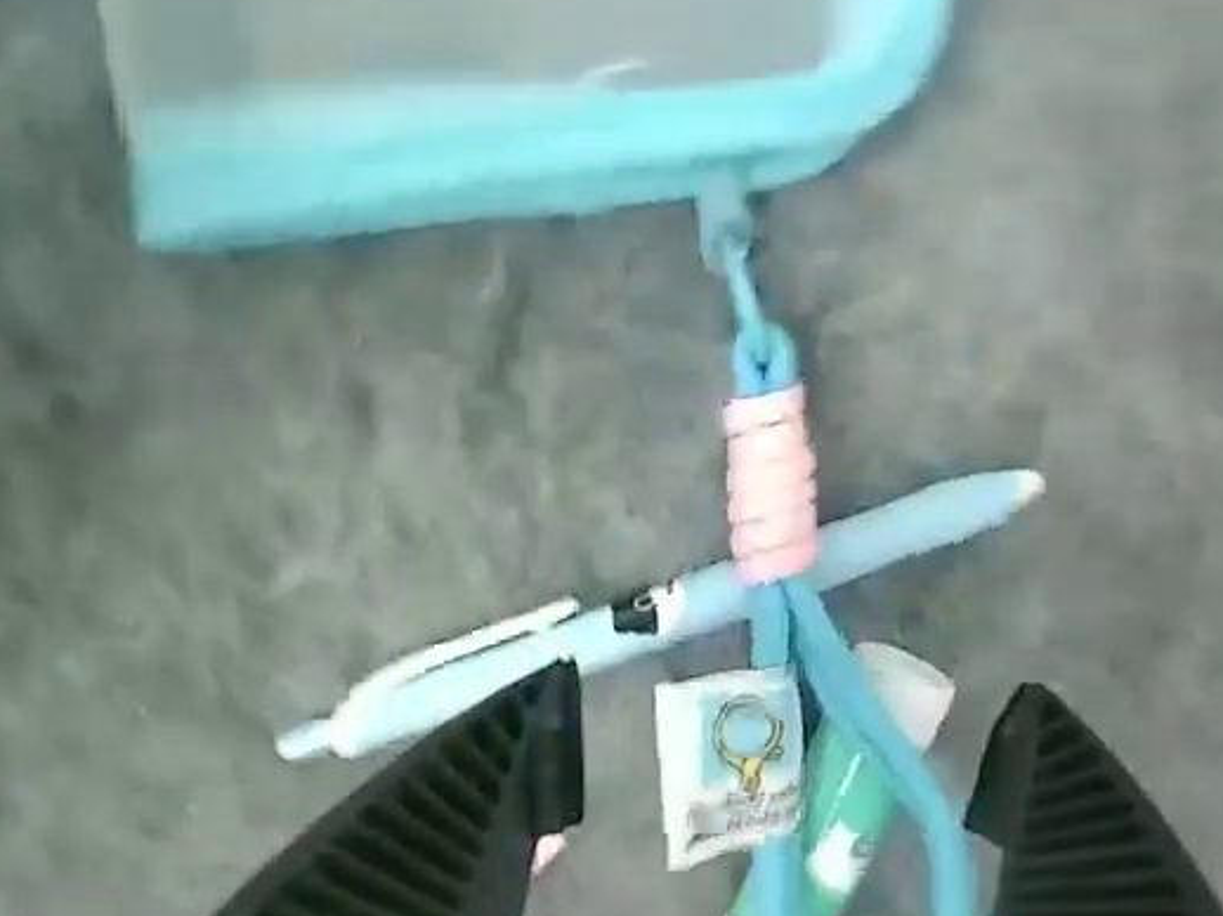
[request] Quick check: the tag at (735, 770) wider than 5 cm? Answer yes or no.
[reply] no
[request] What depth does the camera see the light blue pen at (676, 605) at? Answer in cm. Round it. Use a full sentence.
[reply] The camera is separated from the light blue pen at (676, 605) by 19 cm.
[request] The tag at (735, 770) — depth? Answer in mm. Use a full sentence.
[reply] The camera is separated from the tag at (735, 770) by 186 mm.
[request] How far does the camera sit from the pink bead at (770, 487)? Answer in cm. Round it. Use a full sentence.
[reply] The z-distance from the camera to the pink bead at (770, 487) is 18 cm.
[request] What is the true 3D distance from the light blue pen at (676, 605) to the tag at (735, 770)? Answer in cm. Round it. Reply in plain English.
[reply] Straight-line distance, the light blue pen at (676, 605) to the tag at (735, 770): 3 cm.
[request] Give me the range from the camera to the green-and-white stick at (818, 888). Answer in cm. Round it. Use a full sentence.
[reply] From the viewpoint of this photo, the green-and-white stick at (818, 888) is 20 cm away.
